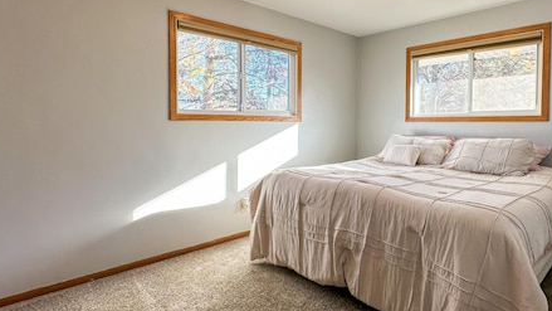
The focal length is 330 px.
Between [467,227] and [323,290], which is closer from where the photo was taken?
[467,227]

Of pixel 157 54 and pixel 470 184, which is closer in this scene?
pixel 470 184

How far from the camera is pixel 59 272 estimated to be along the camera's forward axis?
2506mm

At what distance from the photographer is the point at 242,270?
2617 mm

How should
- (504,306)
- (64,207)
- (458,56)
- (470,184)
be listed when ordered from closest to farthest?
(504,306), (470,184), (64,207), (458,56)

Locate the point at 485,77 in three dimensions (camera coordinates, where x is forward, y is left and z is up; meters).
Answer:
(3.09, -2.21, 0.82)

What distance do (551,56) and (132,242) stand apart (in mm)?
3898

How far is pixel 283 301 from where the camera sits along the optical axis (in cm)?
213

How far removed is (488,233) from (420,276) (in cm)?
44

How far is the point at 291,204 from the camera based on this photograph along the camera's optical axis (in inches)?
93.2

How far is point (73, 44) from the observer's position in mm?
2425

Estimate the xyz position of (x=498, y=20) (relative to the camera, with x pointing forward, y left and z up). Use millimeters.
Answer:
(2877, -2220, 1341)

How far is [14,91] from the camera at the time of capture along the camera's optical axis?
89.4 inches

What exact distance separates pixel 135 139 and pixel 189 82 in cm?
68

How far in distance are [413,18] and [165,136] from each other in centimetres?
284

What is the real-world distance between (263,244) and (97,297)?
1.09m

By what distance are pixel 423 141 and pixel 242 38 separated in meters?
2.12

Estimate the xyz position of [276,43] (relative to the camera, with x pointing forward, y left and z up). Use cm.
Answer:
(345, -2, 120)

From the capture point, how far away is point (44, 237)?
2.44 meters

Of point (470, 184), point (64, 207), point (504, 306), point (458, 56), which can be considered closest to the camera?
point (504, 306)

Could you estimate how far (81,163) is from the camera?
2.52 meters

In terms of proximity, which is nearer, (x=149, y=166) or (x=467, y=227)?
(x=467, y=227)

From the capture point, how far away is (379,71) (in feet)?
13.3
